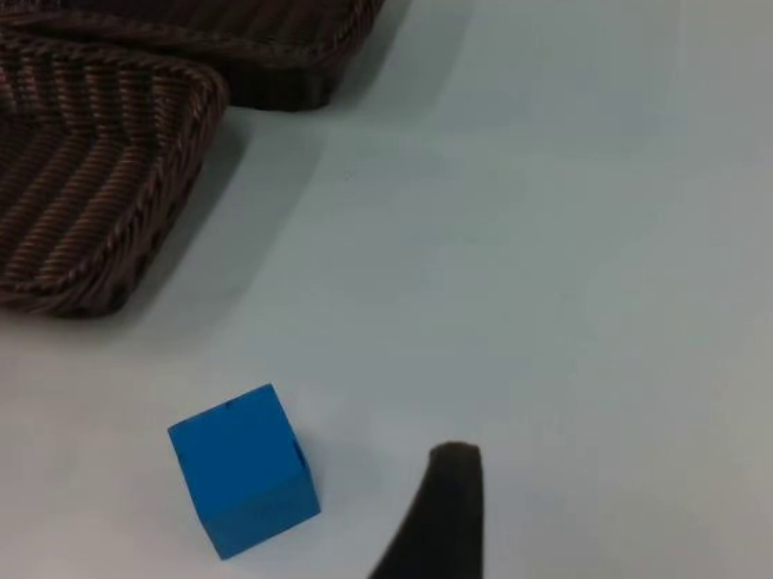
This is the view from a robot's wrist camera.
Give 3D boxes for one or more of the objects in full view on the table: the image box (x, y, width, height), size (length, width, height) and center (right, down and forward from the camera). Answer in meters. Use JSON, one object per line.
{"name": "blue cube", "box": [169, 385, 151, 175], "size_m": [0.051, 0.049, 0.047], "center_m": [-0.063, 0.086, 0.400]}

